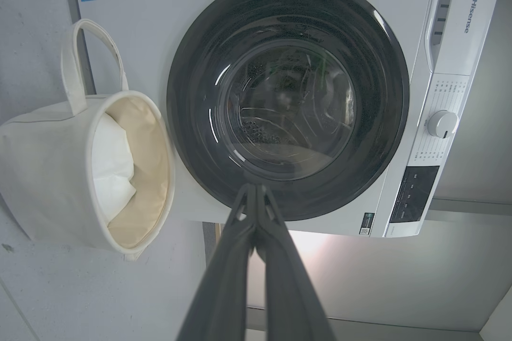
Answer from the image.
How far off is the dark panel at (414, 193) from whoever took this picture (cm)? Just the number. 51.8
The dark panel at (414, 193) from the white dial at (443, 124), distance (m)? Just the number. 0.164
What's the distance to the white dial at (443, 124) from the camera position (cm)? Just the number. 44.0
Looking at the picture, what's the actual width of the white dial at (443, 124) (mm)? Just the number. 50
